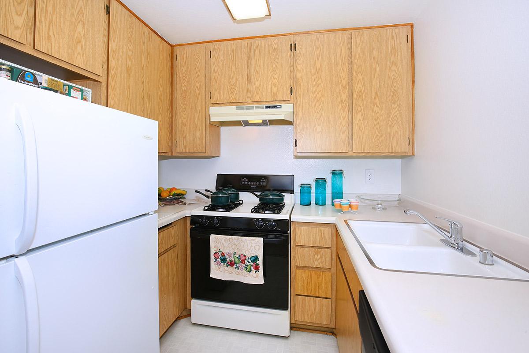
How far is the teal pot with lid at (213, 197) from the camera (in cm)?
192.2
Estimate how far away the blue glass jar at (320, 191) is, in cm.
212.7
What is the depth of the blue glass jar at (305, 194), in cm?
213.5
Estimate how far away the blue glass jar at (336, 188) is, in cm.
212.7
